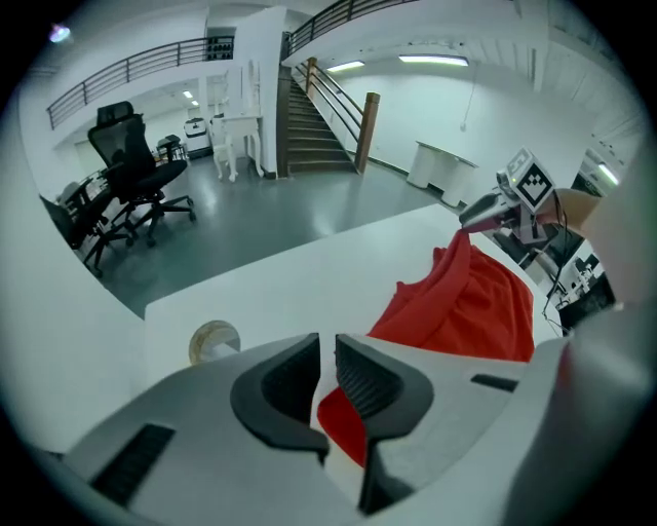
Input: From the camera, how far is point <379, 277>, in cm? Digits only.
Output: 21.6
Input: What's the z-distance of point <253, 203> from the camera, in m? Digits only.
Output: 1.316
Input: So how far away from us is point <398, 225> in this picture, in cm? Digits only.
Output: 32.4
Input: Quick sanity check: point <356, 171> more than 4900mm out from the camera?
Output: no
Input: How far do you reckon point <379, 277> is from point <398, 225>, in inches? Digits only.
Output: 6.8
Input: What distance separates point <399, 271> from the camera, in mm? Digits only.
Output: 229
